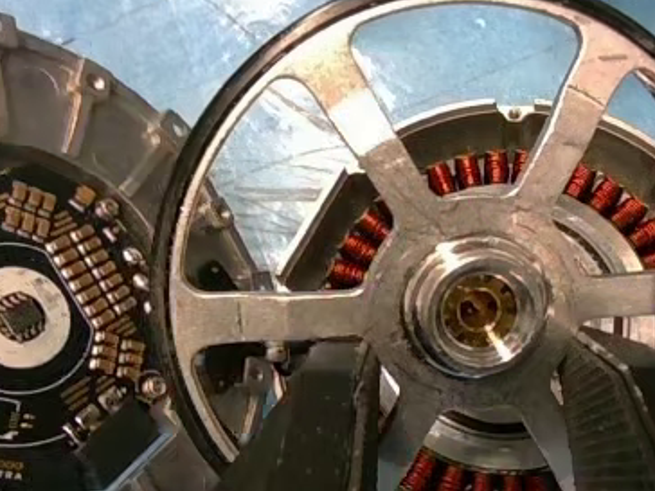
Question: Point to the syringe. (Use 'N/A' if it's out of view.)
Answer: N/A

Question: Where in the image do you see the spoked rotor, and how far from the camera (in inches)? (Use 'N/A' if it's out of view.)
Answer: (466, 276), 3.7 inches

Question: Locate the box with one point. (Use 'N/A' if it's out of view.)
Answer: N/A

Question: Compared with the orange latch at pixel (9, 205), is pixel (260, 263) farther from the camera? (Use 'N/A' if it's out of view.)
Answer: N/A

